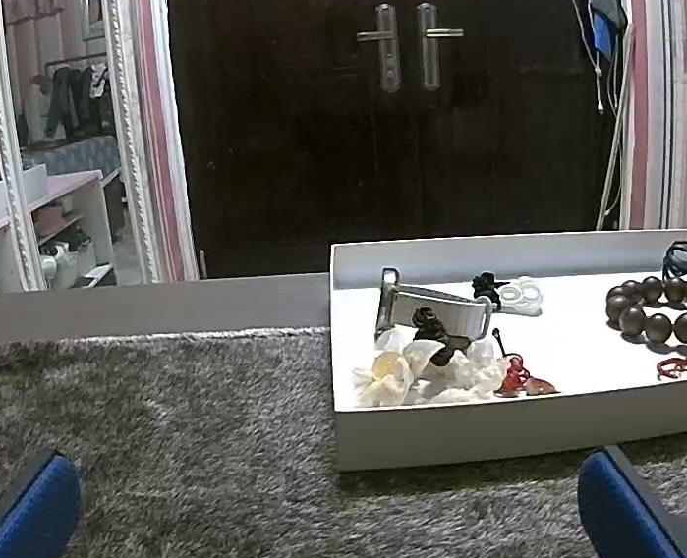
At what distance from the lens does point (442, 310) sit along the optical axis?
36.2 centimetres

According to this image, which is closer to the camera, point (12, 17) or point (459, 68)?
point (12, 17)

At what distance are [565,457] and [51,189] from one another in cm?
196.7

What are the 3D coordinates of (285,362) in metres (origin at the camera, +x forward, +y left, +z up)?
(0.377, 0.036, -0.052)

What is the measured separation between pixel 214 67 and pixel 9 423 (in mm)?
1652

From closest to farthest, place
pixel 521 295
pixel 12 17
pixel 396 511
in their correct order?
pixel 396 511
pixel 521 295
pixel 12 17

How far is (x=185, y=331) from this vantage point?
0.436 metres

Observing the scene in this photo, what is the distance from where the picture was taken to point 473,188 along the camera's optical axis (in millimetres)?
1925

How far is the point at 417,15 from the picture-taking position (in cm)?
174.0

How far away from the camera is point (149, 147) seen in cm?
156.1

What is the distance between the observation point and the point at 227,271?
2.001 metres

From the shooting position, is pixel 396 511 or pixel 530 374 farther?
pixel 530 374

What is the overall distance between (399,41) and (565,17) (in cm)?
55.9

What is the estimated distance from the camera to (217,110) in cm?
182.2

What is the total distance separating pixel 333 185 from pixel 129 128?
683 millimetres

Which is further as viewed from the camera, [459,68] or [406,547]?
[459,68]

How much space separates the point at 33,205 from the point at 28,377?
5.064 feet

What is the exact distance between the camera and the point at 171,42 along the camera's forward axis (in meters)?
1.739

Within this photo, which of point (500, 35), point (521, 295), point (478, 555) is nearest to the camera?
point (478, 555)

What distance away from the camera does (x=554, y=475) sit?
0.259m

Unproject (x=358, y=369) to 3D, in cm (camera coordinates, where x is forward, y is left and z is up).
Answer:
(33.1, -0.8, -5.0)

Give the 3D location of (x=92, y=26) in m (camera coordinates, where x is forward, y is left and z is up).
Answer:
(1.472, 0.685, 0.701)

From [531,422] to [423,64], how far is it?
170.2cm
